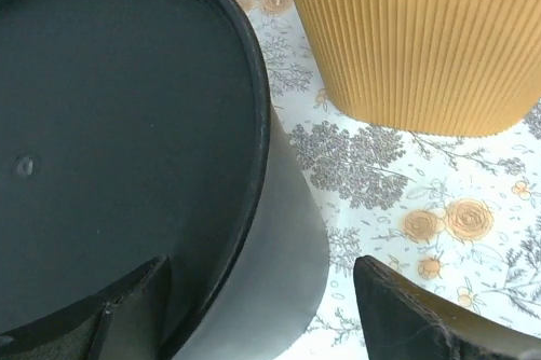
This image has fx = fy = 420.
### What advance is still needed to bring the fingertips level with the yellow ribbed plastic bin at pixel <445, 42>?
I'd say 0.164 metres.

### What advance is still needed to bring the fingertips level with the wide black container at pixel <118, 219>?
I'd say 0.026 metres.

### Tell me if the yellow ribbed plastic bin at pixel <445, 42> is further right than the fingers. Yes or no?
Yes

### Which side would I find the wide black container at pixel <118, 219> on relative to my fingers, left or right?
The answer is left.

